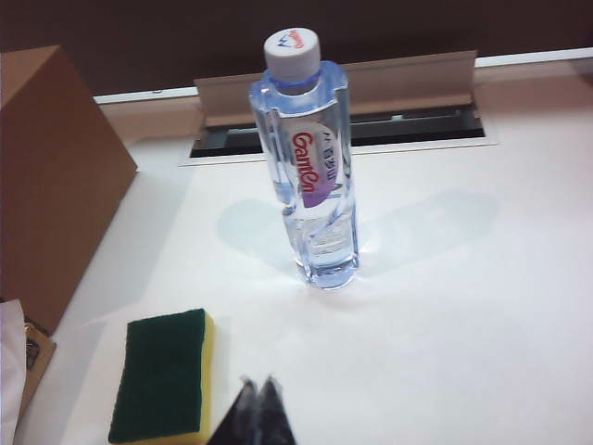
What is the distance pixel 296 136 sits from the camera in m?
0.258

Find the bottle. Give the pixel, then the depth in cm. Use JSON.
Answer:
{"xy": [310, 158], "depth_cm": 27.2}

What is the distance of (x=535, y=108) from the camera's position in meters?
0.521

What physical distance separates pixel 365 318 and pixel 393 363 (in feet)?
0.151

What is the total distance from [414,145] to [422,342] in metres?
0.252

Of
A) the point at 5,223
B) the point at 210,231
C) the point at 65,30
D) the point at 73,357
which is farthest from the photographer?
the point at 65,30

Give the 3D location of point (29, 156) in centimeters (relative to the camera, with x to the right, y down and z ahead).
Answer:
(-24.9, -5.9, 38.7)

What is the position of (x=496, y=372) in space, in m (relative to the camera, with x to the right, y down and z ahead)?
(0.152, 0.118, 0.332)

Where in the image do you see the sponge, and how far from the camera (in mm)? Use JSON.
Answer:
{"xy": [164, 374], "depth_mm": 343}

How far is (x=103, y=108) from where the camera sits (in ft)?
2.209

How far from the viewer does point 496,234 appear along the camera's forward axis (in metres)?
0.414

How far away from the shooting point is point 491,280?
38.3 cm

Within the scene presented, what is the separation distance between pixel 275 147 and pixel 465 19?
38.4 cm

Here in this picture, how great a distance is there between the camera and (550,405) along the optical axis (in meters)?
0.311

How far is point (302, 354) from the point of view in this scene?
36.4 cm

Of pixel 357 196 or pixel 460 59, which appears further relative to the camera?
pixel 460 59

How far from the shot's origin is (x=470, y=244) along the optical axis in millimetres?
410

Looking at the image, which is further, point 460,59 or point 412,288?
point 460,59

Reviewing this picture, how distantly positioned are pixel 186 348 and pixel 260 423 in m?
0.086
